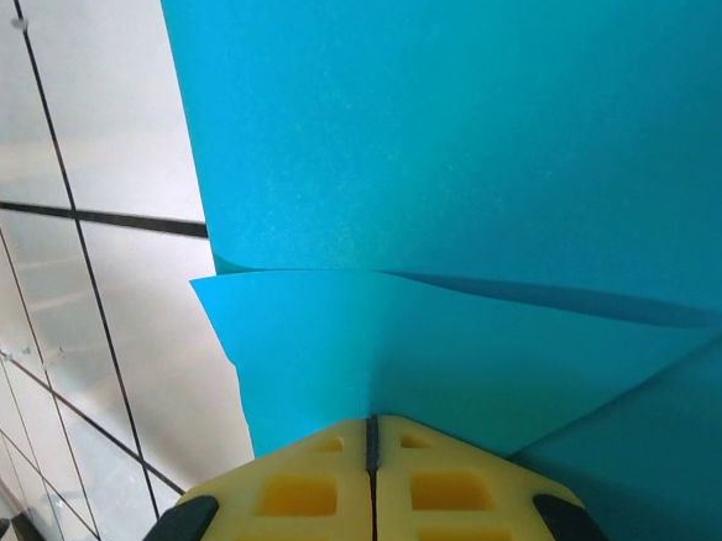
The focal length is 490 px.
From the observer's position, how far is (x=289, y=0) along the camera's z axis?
7.4 cm

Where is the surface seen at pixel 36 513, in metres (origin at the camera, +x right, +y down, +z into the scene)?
(-0.281, 0.211, 0.422)

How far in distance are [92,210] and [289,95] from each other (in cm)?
10.3

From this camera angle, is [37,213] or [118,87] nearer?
[118,87]

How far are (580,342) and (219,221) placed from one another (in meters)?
0.075

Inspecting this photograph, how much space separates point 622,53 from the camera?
1.97 inches

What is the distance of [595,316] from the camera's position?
0.061m

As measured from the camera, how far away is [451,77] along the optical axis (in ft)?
0.205

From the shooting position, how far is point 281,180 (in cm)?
8.9

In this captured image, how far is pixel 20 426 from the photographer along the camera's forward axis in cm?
34.7

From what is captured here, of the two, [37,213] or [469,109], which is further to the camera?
[37,213]

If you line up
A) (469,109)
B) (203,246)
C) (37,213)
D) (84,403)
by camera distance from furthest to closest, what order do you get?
(84,403) > (37,213) > (203,246) > (469,109)

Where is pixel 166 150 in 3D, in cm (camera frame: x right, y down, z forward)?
(-4.6, -2.8, 11.4)

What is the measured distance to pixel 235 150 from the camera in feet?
0.309

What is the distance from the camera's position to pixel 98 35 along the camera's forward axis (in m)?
0.119

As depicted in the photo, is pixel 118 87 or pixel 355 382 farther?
pixel 118 87

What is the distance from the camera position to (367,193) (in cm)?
7.7

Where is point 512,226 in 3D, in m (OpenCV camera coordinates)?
(0.020, -0.006, 0.064)

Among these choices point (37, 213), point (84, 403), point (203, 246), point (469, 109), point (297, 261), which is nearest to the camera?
point (469, 109)

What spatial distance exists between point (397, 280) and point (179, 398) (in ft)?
0.340

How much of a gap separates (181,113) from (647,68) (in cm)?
9.0

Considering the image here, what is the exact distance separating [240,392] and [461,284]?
7.1cm
